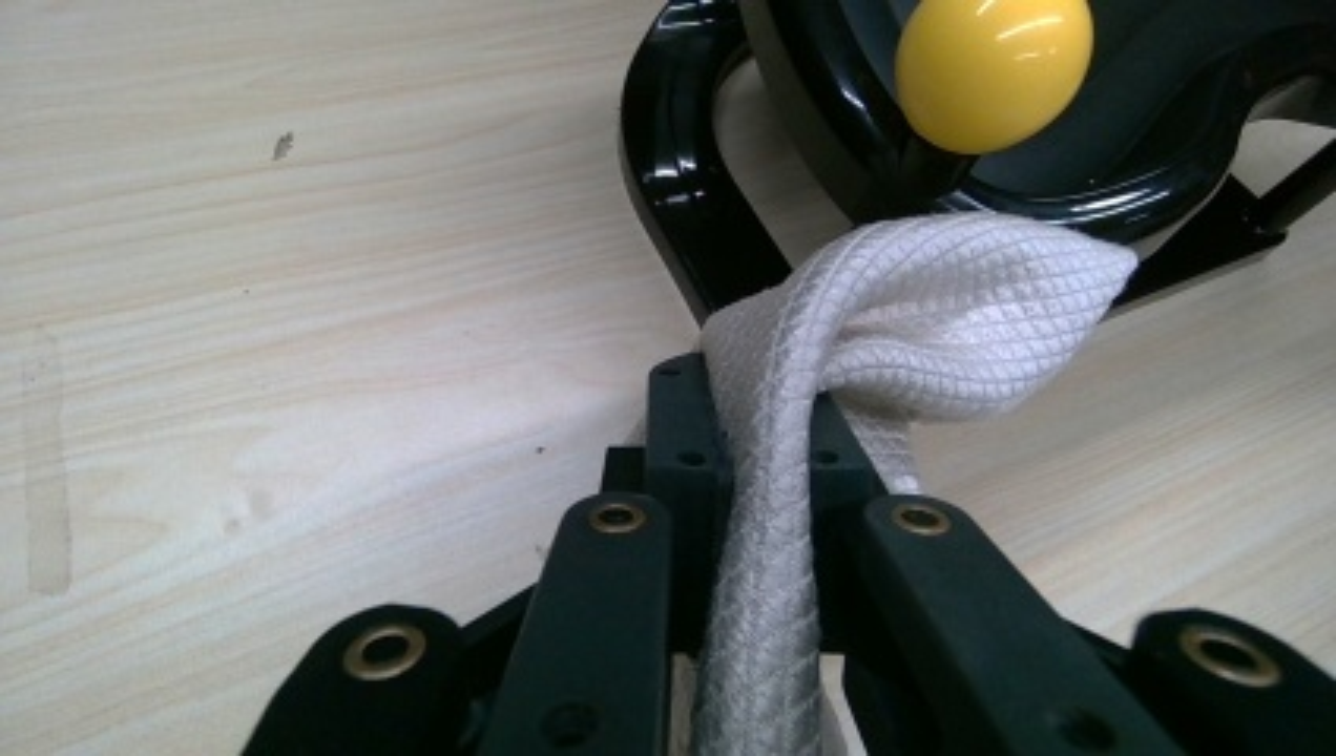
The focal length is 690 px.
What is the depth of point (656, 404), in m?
0.099
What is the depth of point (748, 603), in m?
0.076
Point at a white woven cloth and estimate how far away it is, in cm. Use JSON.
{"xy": [940, 310], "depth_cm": 11.8}
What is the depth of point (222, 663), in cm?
17.7
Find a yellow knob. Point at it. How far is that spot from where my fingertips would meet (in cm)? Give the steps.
Where the fingertips would meet: at (725, 423), depth ≈ 11.4 cm
Yellow knob: at (994, 55), depth ≈ 12.7 cm
Forward = object depth - fingertip depth = 12.7 - 11.4 = 1.3 cm
Right of the fingertips ≈ 5.1 cm
Down from the fingertips ≈ -6.8 cm
Distance = √(forward² + right² + down²) = √(1.3² + 5.1² + (-6.8)²) = 8.6 cm
